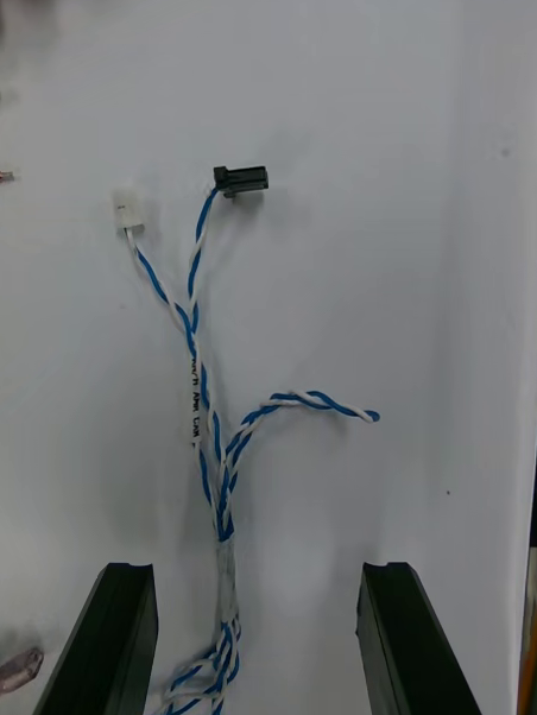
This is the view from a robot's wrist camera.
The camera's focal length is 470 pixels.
**Can you tell if the pale connector at [13, 671] is more than 8 cm away from the camera? (yes/no)**
Yes

**What depth would a depth sensor at the camera report for the spot at [82, 162], in centimetres?**
10.6

**Of the two, the spot at [380, 593] and the spot at [359, 555], which one is farther back?**
spot at [359, 555]

**How far is the spot at [153, 280] from me, looking through this camera, in centimetres?**
10.9

